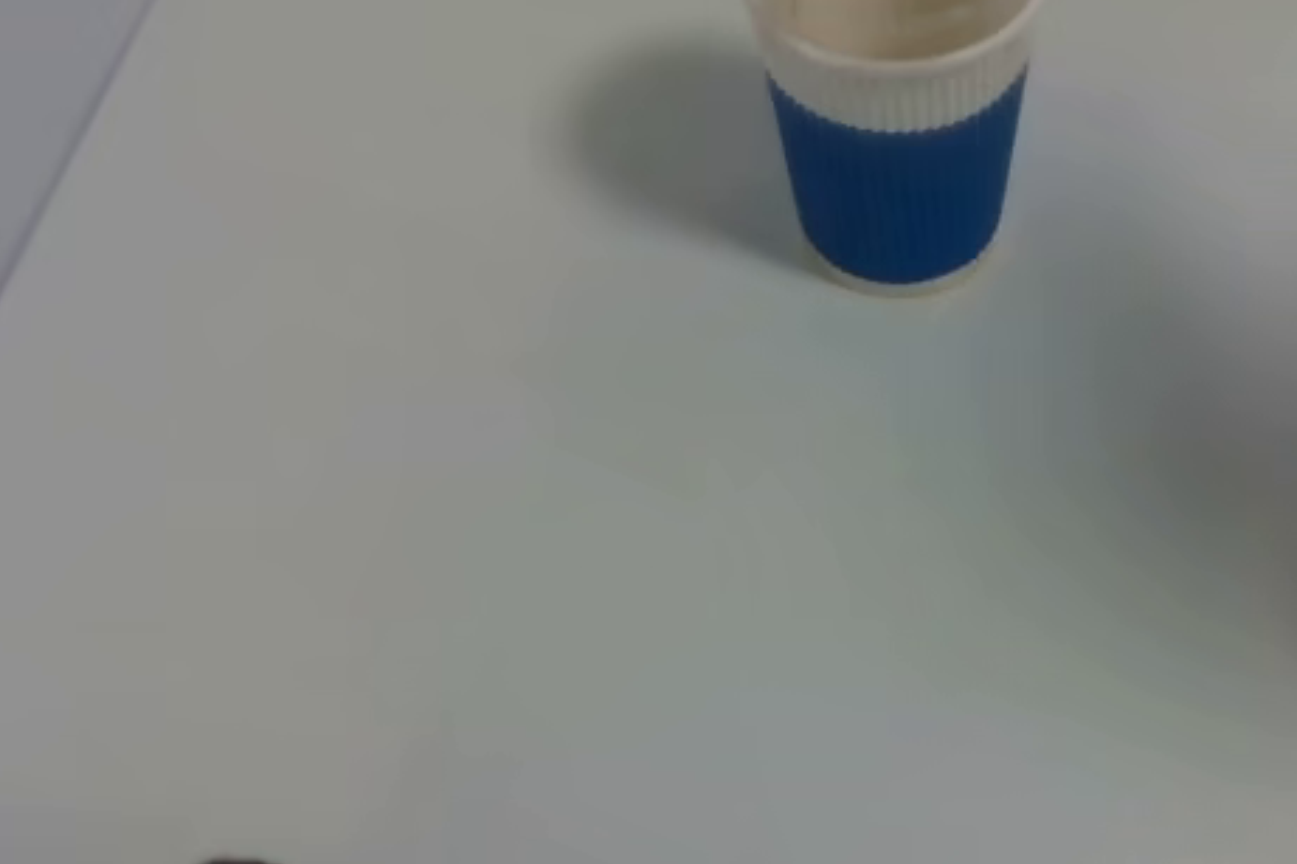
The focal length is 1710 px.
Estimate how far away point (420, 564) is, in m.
0.40
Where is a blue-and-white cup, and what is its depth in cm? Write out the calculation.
Position in the image: (890, 4)
Edge pixels: (772, 95), (1022, 95)
Size in pixels = 1022 - 772 = 250 px
Physical size ≈ 5.9 cm
Depth = focal length · physical size / size in pixels = 1710 · 5.9 / 250 = 40.4 cm
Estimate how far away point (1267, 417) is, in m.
0.42
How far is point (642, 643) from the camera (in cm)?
38.2
